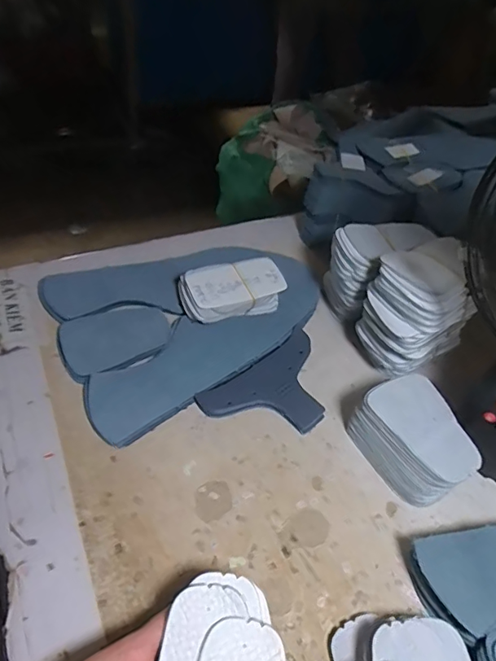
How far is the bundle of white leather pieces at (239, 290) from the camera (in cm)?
50.9
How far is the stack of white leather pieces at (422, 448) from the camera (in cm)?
40.1
